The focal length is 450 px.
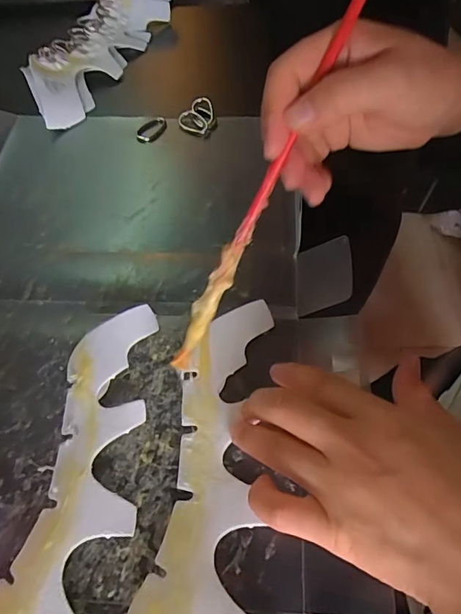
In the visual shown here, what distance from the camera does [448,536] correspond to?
0.179 meters

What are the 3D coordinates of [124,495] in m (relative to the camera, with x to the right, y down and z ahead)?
(-0.059, 0.105, 0.258)

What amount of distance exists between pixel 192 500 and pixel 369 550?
0.320ft

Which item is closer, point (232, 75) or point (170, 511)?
point (170, 511)

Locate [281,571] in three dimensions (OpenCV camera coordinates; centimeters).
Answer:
(2.6, 13.5, 23.6)

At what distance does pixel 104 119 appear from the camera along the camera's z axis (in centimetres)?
43.3

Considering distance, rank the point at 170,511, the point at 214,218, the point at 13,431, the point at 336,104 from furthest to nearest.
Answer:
1. the point at 214,218
2. the point at 13,431
3. the point at 170,511
4. the point at 336,104

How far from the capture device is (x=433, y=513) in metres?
0.184

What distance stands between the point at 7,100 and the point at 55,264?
237 millimetres

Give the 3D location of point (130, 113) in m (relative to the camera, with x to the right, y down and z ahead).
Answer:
(-0.099, -0.192, 0.438)

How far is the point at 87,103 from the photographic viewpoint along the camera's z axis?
0.437 m

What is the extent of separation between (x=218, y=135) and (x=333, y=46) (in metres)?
0.212

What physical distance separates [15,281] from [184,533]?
0.215m

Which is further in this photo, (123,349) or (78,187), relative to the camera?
(78,187)

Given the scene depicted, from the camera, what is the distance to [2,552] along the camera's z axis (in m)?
0.249

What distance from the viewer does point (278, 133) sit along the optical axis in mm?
223

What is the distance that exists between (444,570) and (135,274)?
25.2 cm

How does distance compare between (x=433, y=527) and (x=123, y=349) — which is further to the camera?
(x=123, y=349)

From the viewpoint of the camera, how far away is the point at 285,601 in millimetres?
230

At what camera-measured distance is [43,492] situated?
263 mm

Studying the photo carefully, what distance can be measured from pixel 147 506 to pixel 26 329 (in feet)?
0.485

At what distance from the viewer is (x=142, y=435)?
0.904 ft

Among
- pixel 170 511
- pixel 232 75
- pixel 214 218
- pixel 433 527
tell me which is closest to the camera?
pixel 433 527
